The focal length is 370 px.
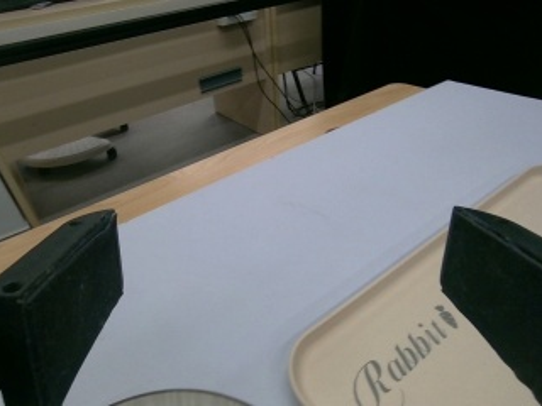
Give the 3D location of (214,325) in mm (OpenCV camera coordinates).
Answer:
(-43, 92, 273)

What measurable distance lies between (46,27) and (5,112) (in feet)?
0.998

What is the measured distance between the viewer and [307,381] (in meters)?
0.234

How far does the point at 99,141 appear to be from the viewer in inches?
66.31

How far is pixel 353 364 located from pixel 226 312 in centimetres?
9.9

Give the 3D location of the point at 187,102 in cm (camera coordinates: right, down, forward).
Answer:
(-34.0, -40.6, 146.0)

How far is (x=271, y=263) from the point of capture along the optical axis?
0.325 meters

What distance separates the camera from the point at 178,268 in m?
0.324

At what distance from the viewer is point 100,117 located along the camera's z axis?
4.188ft

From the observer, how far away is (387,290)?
0.951 feet

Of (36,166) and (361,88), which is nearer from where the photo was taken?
(361,88)

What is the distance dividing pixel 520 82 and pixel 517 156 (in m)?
0.677

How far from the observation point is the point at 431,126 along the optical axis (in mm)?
525

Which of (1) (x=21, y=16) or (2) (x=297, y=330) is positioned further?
(1) (x=21, y=16)

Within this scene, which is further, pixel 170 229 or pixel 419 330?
pixel 170 229

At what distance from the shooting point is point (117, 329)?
273mm

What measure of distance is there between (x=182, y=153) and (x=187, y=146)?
2.71 inches

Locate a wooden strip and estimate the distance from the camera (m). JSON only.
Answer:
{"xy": [163, 192], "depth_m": 0.463}
